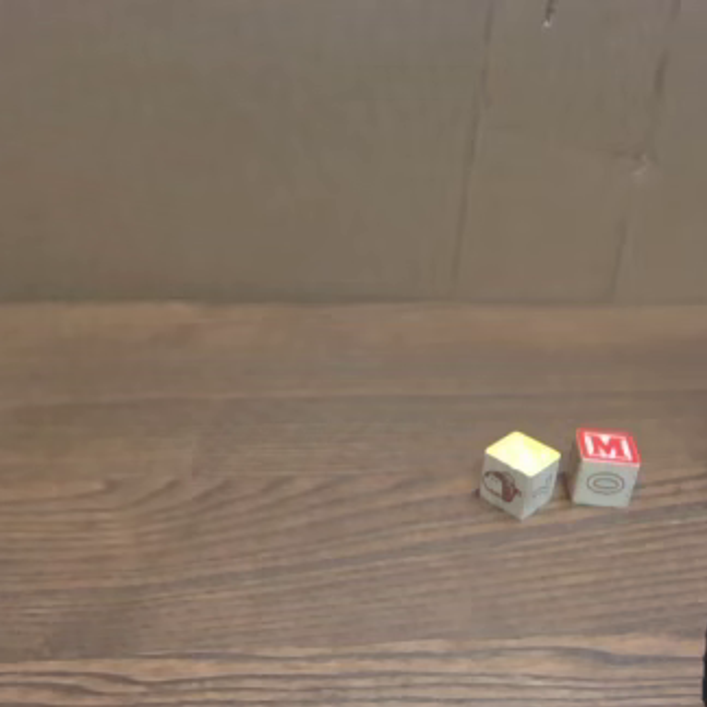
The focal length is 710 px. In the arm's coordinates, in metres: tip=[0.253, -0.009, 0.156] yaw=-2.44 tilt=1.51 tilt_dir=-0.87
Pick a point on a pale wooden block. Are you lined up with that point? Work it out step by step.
Pale wooden block: pixel (522, 459)
Where the gripper would land, going straight down: below the image
Error right in the image ≈ 0.106 m
Error up in the image ≈ 0.242 m
Image right, in the arm's axes = (cos(yaw), sin(yaw)) = (cos(-2.44), sin(-2.44)) = (-0.764, -0.645)
Image up, in the arm's axes = (-sin(yaw), cos(yaw)) = (0.645, -0.764)
Move = error right × image right + error up × image up = 0.106 × (-0.764, -0.645) + 0.242 × (0.645, -0.764) = (0.075, -0.253) m
Goal = tip + move = (0.253, -0.009) + (0.075, -0.253) = (0.328, -0.262) m
Length of the move = √(0.075² + (-0.253)²) = 0.264 m
Lined up (within 0.02 m)? 0.264 ≥ 0.02, so no
